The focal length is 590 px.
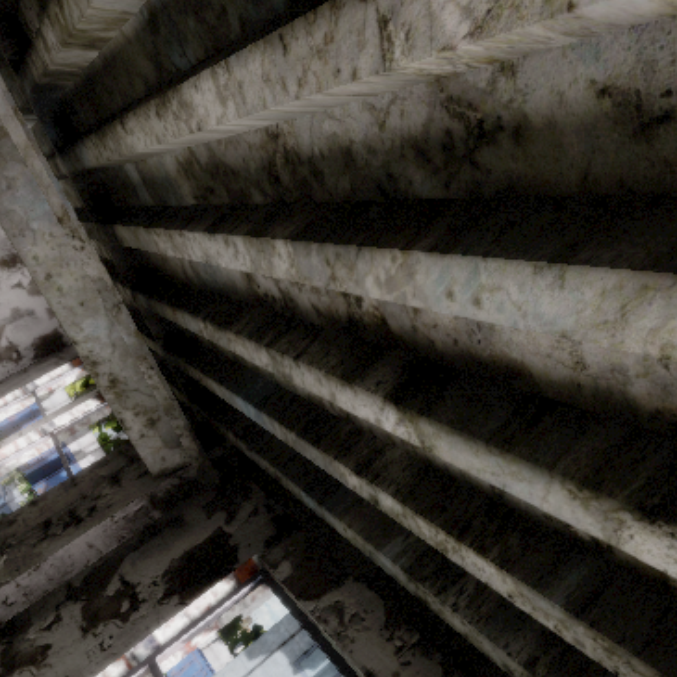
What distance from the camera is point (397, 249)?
4.50 ft

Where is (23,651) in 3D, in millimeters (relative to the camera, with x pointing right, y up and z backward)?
(-1976, -1965, -3740)

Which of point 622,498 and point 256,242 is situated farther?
point 256,242

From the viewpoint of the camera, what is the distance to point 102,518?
14.2ft

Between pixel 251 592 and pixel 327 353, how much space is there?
2.31 meters

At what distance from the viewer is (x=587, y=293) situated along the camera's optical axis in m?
0.99

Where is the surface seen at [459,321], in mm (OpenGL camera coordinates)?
(328, 46, -1612)

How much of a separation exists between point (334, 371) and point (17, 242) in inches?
108

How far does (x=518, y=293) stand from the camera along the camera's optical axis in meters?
1.12

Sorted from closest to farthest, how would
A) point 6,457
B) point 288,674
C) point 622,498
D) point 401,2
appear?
point 401,2 → point 622,498 → point 6,457 → point 288,674

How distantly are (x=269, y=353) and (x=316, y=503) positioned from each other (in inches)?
43.1

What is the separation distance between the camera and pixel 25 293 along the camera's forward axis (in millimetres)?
9309

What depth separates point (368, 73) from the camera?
3.77 ft

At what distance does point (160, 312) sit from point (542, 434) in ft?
10.4

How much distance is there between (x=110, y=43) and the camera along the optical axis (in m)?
2.69

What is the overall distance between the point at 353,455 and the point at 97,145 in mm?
2111

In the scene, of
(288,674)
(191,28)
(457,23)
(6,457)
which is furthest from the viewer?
(288,674)

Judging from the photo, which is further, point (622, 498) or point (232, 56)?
point (232, 56)

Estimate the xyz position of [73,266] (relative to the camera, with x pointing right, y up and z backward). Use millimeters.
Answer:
(-1740, 475, -3901)

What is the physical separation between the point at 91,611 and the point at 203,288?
2233mm

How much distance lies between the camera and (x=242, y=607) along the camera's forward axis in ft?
12.5

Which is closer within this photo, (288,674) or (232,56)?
(232,56)

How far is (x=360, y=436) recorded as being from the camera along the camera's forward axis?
257cm
